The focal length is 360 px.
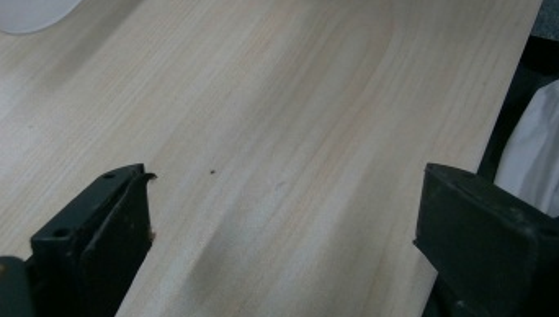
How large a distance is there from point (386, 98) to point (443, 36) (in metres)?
0.041

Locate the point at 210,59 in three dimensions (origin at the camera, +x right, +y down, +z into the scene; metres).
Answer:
(-0.033, -0.046, 0.164)

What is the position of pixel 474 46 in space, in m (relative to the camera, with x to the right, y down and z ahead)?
(0.081, -0.047, 0.153)

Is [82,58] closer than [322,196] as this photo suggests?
No

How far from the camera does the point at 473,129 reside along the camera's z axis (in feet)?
0.450

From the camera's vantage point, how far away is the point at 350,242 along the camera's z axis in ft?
0.405

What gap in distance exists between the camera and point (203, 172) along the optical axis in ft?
0.456

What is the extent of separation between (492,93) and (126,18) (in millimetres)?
174

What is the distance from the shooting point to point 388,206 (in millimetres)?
128

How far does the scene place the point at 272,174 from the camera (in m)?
0.137

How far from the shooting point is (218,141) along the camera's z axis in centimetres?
14.5

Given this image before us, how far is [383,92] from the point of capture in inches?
5.81

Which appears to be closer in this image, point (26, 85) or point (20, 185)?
point (20, 185)

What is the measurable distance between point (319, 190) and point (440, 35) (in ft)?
0.291

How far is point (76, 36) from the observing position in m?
0.179

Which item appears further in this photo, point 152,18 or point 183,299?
point 152,18

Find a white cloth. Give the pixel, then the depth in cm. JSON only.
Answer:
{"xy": [554, 146], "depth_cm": 14.0}
